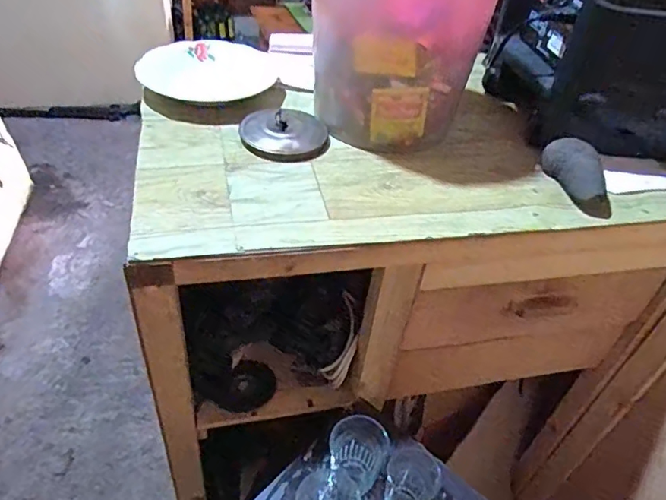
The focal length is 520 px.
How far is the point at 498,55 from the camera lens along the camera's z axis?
81.7 centimetres

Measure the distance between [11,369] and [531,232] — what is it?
1628 mm

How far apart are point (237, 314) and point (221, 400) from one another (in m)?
0.159

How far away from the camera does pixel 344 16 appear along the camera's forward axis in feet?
2.121

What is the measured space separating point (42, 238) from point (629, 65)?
6.577ft

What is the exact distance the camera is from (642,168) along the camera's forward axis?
77.2 cm

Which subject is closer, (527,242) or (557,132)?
(527,242)

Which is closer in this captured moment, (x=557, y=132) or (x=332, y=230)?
(x=332, y=230)

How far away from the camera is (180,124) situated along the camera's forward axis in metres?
0.750

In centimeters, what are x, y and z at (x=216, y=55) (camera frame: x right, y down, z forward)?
(-19.8, -32.9, 88.2)

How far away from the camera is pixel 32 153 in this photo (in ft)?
8.119

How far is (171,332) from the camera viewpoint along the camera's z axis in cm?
62.2

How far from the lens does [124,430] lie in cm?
149.3

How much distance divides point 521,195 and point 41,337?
1.619m

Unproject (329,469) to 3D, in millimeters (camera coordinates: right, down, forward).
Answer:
(-4, 276, 657)

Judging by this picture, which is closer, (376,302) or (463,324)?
(376,302)

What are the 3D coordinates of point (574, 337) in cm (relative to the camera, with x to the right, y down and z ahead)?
(40.3, 14.6, 86.9)

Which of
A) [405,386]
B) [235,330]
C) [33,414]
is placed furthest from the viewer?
[33,414]

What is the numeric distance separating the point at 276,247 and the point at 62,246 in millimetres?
1734

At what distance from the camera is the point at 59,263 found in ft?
6.341

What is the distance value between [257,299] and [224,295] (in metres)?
0.048

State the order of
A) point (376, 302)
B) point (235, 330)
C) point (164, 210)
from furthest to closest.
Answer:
1. point (235, 330)
2. point (376, 302)
3. point (164, 210)

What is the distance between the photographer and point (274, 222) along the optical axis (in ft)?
1.973
